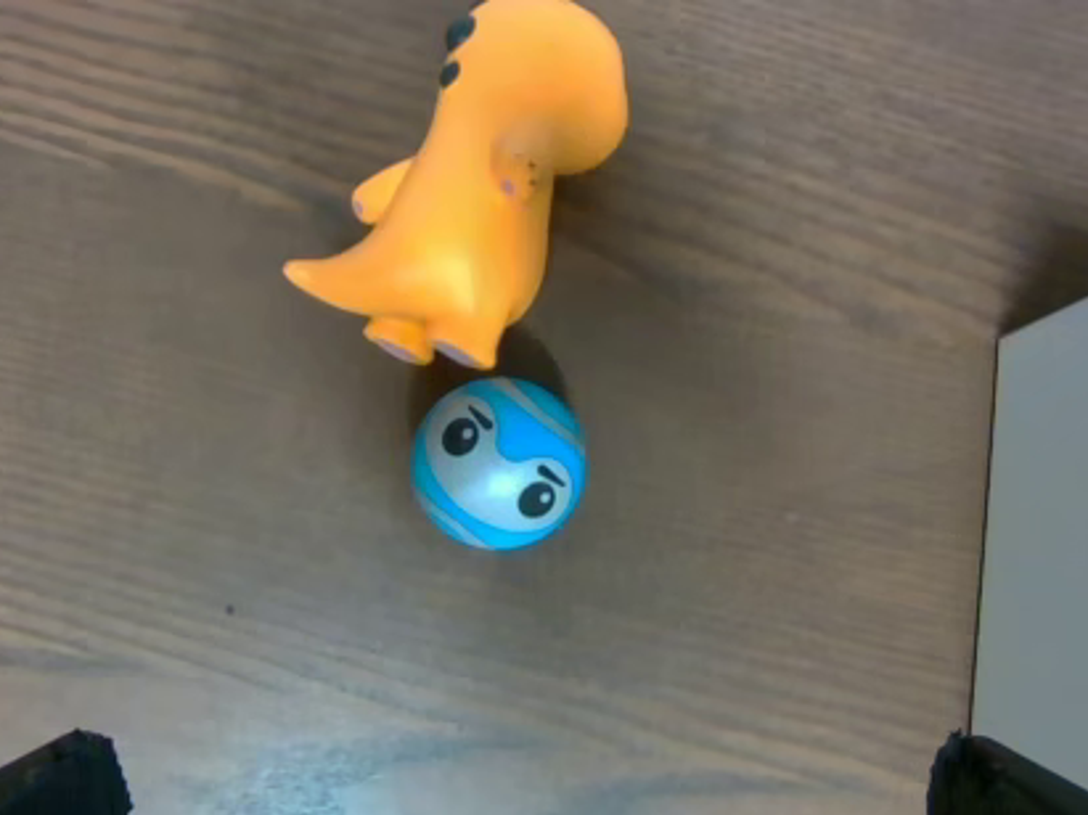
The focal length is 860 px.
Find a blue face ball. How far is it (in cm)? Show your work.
Position in the image: (501, 459)
Endpoints: (498, 379), (498, 549)
Apparent size = 549 - 379 = 170 px
Physical size: about 5.5 cm
Distance = focal length * physical size / apparent size = 860 * 5.5 / 170 = 27.8 cm
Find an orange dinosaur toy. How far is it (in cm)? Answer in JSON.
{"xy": [443, 268], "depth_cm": 27.6}
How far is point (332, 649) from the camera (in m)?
0.313
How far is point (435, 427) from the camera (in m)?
0.277
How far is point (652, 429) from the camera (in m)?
0.335
